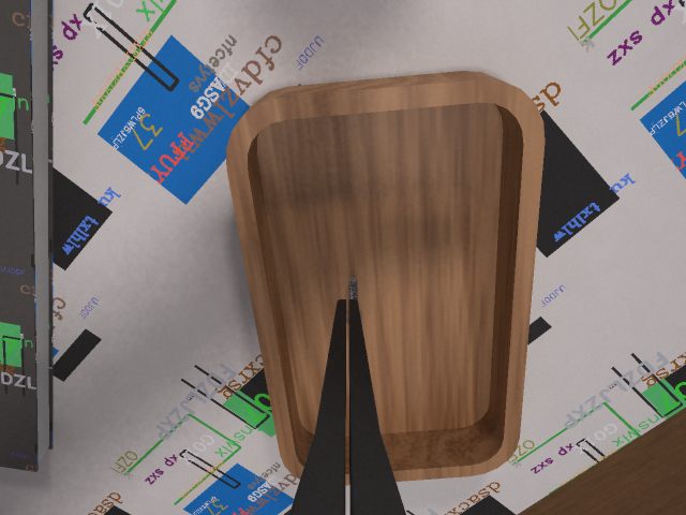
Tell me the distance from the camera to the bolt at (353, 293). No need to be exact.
~230 millimetres
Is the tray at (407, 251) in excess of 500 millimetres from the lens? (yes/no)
No
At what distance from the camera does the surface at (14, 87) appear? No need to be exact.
~183 millimetres
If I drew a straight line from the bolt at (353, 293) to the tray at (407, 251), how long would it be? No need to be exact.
~31 millimetres
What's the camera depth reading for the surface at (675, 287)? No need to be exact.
~241 millimetres
